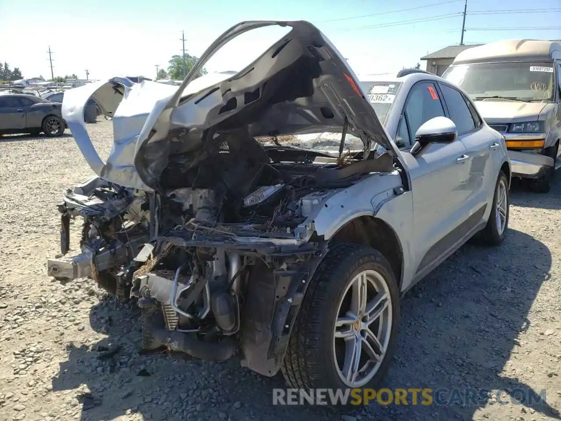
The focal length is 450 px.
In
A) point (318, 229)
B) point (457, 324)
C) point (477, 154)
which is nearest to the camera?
point (318, 229)

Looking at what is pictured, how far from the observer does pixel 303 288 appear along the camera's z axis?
2234mm

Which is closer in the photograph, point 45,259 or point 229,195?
point 229,195

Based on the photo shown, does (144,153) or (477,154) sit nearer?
(144,153)

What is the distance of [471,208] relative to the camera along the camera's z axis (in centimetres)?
412

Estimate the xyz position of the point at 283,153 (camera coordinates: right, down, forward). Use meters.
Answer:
(0.03, -0.48, 3.80)

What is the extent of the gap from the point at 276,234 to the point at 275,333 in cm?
49

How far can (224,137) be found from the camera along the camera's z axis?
315 cm

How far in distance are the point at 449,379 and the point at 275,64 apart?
86.5 inches

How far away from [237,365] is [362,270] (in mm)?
1072

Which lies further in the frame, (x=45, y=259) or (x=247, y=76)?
(x=45, y=259)

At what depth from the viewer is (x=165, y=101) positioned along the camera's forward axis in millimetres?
2293

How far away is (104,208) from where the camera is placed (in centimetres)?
308

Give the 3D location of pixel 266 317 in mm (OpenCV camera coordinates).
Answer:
(-69, 536, 2264)

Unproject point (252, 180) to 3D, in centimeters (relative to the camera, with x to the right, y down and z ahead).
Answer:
(-21, -22, 331)

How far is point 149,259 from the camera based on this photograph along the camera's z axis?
9.01 feet

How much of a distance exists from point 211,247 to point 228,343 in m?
0.50

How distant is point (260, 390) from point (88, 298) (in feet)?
6.19

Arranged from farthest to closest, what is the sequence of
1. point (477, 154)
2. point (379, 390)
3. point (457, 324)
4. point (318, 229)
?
point (477, 154), point (457, 324), point (379, 390), point (318, 229)

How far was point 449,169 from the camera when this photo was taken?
3.58 meters

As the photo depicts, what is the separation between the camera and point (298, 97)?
295 cm

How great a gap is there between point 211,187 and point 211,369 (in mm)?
1202

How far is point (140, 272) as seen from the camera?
8.60 ft
